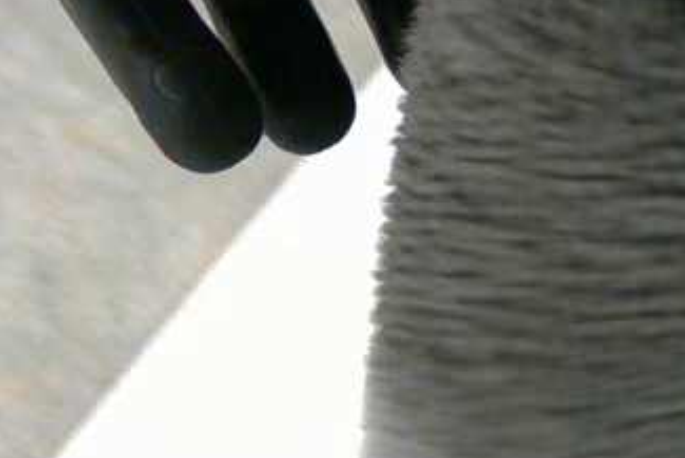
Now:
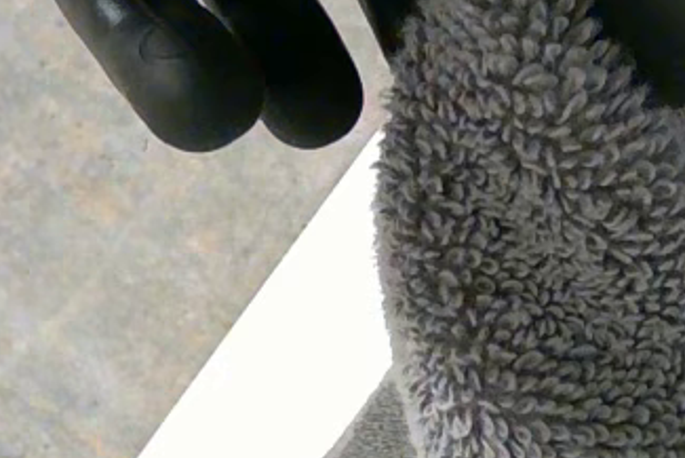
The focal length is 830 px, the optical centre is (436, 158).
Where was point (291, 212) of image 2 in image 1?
[112, 355]
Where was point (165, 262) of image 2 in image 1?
out of view
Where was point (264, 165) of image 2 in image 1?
[83, 303]
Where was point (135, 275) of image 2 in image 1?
out of view
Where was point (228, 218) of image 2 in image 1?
[36, 363]
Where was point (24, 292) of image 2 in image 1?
out of view
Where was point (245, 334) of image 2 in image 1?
out of view
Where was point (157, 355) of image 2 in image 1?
out of view
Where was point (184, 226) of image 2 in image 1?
out of view
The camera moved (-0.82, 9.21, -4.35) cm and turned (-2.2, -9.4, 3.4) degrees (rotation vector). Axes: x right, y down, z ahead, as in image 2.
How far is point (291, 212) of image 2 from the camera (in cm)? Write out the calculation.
Same point in image 1: (112, 355)
Lens distortion: small
Corrected for the turn = (112, 355) rotated by (2.2, 9.4, -3.4) degrees = (273, 327)
Disparity in y = 327 - 212 = 115 px
Pixels from centre = 327 - 158 = 169 px
Depth = (focal length * move down - pixels from centre * move ahead) / disparity = (830 * 9.21 - 169 * (-4.35)) / 115 = (7644.3 - (-735.15)) / 115 = 8379.45 / 115 = 72.9 cm
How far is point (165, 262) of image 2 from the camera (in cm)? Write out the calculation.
Same point in image 1: out of view, so can't triangulate
Estimated depth ≈ 69.3 cm
